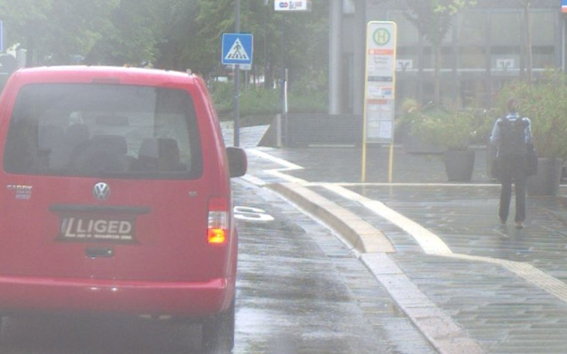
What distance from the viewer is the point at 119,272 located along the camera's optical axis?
1438 cm

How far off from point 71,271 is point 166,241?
60cm

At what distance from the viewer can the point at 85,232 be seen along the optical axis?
1433 centimetres

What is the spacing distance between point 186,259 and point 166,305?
0.31m

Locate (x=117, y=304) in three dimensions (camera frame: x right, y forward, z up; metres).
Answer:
(-0.99, 14.30, -0.76)

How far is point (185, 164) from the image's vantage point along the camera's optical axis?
14525 mm

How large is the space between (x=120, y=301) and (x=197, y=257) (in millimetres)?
544

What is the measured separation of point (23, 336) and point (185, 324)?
3.27 ft

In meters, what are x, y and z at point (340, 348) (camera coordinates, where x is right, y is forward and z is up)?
(0.34, 14.29, -1.01)

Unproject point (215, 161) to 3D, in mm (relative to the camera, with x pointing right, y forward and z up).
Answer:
(-413, 14508, 96)

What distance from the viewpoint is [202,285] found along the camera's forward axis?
1442cm

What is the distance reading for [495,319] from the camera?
1821 centimetres

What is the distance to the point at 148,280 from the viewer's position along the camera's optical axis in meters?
14.4

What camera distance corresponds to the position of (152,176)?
14.5m

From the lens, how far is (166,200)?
14.4 m

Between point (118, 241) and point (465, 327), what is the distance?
159 inches

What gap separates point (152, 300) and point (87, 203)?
0.70m

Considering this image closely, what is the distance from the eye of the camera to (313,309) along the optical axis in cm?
1458
